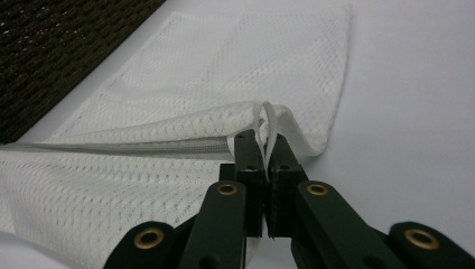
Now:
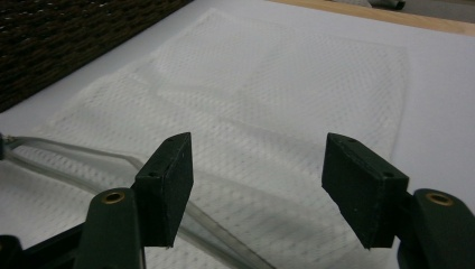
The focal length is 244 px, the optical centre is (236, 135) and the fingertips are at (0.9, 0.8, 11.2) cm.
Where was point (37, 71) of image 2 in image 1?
[34, 101]
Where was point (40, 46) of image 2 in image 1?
[32, 79]
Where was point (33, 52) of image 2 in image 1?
[27, 85]
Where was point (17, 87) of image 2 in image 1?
[22, 118]
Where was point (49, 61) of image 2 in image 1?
[43, 90]
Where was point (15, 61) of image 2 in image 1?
[14, 96]
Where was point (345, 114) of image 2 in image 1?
[292, 85]
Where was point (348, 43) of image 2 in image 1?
[296, 15]
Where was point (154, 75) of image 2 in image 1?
[124, 88]
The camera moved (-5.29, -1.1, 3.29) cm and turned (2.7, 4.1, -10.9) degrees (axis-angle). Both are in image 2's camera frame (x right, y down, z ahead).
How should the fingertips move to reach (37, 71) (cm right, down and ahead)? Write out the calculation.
Match in image 1: (34, 101)
Lens distortion: small
Corrected for the turn = (34, 101) rotated by (-2.7, -4.1, 10.9) degrees = (15, 70)
Shift in x = 15 - 37 = -22 px
Pixels from centre = 15 - 236 = -221 px
Depth = (focal length * move right - pixels from centre * move ahead) / shift = (244 * (-5.29) - (-221) * 3.29) / (-22) = (-1290.76 - (-727.09)) / (-22) = -563.67 / (-22) = 25.6 cm
Right of the camera ~ -21.1 cm
Down from the camera ~ -6.8 cm
Offset = (right, down, depth) - fingertips = (-21.1, -6.8, 25.6) - (0.9, 0.8, 11.2) = (-22.0, -7.6, 14.4) cm
Would the fingertips close on that exact spot? no
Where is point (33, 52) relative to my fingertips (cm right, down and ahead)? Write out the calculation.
Match in image 1: (27, 85)
Lens distortion: small
Corrected for the turn = (27, 85) rotated by (-2.7, -4.1, 10.9) degrees = (11, 52)
Shift in x = 11 - 33 = -22 px
Pixels from centre = 11 - 236 = -225 px
Depth = (focal length * move right - pixels from centre * move ahead) / shift = (244 * (-5.29) - (-225) * 3.29) / (-22) = (-1290.76 - (-740.25)) / (-22) = -550.51 / (-22) = 25.0 cm
Right of the camera ~ -21.1 cm
Down from the camera ~ -8.6 cm
Offset = (right, down, depth) - fingertips = (-21.1, -8.6, 25.0) - (0.9, 0.8, 11.2) = (-22.0, -9.4, 13.8) cm
Would the fingertips close on that exact spot? no
